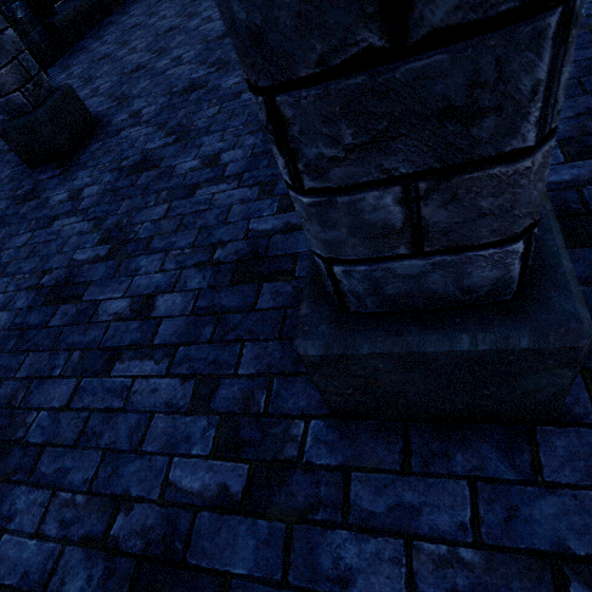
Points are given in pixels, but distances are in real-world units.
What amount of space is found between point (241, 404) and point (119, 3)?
536 inches

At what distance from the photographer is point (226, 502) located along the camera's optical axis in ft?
4.50

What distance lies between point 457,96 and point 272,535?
4.32 ft

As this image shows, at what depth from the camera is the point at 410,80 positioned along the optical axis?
628 mm

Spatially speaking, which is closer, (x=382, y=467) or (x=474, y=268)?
(x=474, y=268)

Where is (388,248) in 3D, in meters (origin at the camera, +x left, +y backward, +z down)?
(-0.20, -0.89, -0.10)

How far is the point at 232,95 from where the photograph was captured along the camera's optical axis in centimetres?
398

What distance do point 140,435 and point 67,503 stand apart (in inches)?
15.7

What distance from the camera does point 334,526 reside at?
1216mm

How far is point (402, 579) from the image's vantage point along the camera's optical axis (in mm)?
1077

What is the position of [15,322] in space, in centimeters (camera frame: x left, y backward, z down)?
(195, -261, 19)

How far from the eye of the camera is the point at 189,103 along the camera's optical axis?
4250 mm

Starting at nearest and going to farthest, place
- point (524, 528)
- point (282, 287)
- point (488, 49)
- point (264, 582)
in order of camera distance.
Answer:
1. point (488, 49)
2. point (524, 528)
3. point (264, 582)
4. point (282, 287)

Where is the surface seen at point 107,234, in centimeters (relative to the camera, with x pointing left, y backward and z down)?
(146, -300, -47)

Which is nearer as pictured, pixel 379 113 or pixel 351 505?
pixel 379 113

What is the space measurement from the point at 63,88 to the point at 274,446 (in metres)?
4.82

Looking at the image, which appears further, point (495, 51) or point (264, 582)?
point (264, 582)

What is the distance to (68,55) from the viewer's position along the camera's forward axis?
893cm

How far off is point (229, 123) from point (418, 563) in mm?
3521

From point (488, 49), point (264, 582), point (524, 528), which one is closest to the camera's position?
point (488, 49)

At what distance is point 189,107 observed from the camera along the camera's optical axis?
13.7 feet

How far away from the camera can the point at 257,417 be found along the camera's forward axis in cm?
156

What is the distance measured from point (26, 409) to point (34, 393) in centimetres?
9
